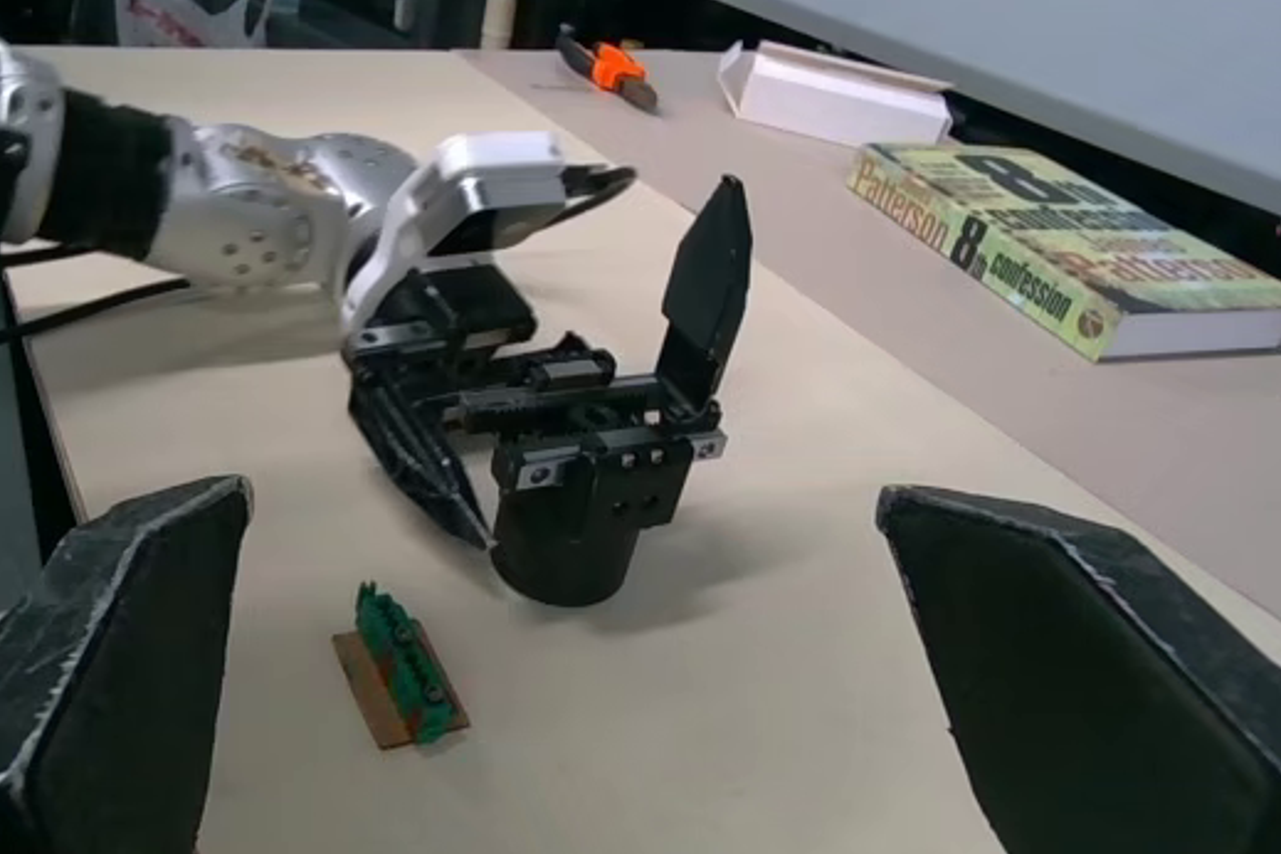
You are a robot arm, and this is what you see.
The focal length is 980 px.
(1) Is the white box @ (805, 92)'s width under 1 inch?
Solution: No.
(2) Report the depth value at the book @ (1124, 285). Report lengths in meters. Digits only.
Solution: 0.546
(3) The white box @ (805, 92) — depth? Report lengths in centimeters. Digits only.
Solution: 78.8
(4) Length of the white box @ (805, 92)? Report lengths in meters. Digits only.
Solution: 0.189
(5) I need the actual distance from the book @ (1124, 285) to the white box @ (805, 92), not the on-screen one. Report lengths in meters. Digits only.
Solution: 0.325
